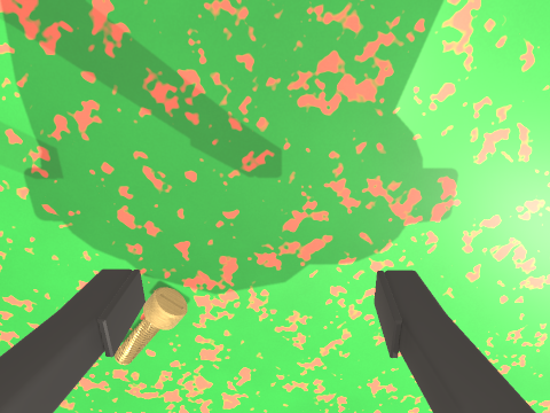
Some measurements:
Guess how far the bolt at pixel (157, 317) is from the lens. approximately 14.9 cm
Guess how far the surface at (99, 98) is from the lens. approximately 13.2 cm
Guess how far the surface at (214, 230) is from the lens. approximately 15.0 cm
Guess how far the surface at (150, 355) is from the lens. approximately 17.7 cm
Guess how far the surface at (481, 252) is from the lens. approximately 15.0 cm
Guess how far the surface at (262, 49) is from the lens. approximately 12.4 cm
